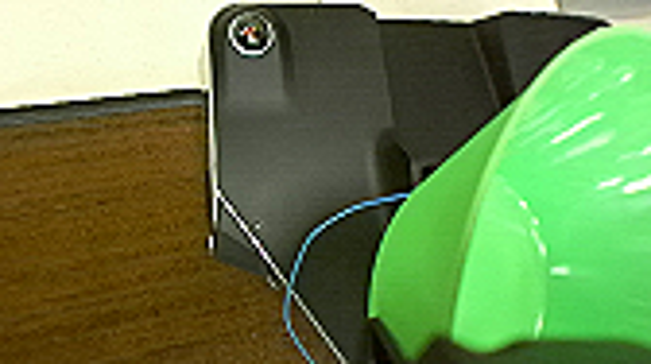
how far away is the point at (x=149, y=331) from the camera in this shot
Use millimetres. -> 620 mm
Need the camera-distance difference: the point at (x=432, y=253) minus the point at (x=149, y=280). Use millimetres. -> -497 mm
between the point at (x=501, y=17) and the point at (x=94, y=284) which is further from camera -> the point at (x=94, y=284)
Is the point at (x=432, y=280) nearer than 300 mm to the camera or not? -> yes
